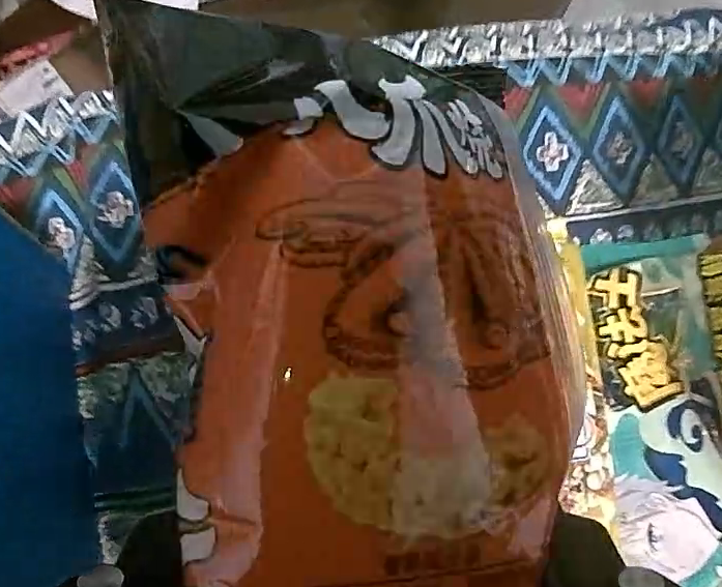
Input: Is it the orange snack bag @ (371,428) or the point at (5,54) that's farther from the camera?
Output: Of the orange snack bag @ (371,428) and the point at (5,54), the more remote from the camera is the point at (5,54).
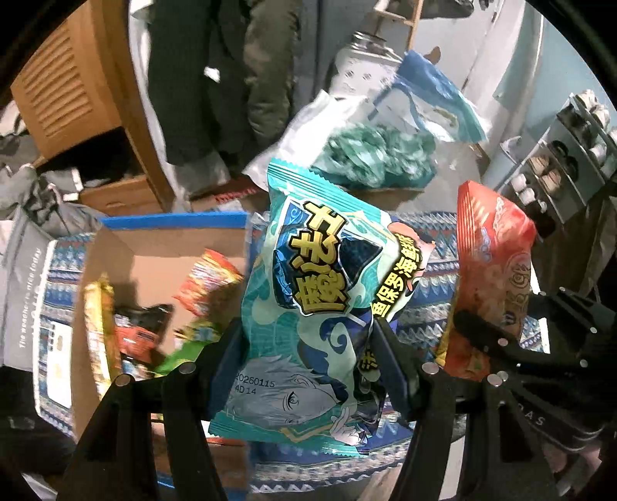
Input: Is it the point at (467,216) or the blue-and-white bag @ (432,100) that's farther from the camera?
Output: Of the point at (467,216) and the blue-and-white bag @ (432,100), the more remote from the camera is the blue-and-white bag @ (432,100).
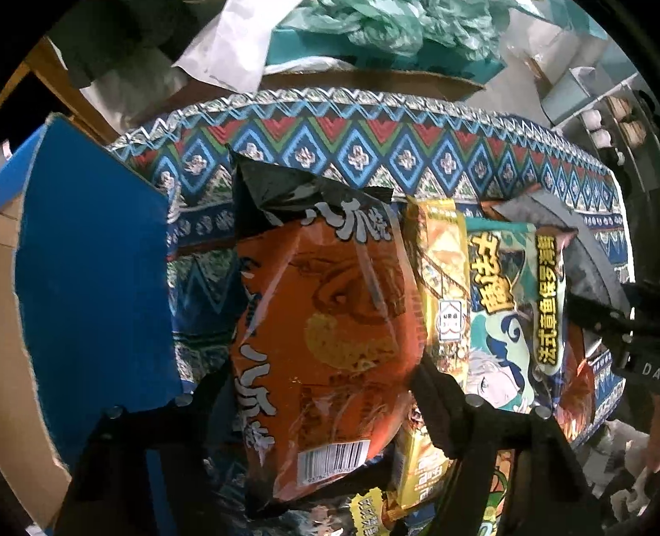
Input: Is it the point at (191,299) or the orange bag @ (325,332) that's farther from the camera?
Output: Of the point at (191,299) and the orange bag @ (325,332), the more remote from the camera is the point at (191,299).
